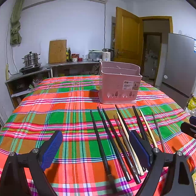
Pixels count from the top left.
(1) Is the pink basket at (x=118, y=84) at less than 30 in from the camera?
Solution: Yes
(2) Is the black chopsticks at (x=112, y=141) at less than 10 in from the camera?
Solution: Yes
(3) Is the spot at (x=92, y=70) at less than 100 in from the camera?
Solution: Yes
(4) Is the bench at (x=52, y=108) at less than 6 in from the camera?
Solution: No
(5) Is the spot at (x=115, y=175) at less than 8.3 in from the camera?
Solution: Yes
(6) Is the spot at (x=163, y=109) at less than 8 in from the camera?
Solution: No
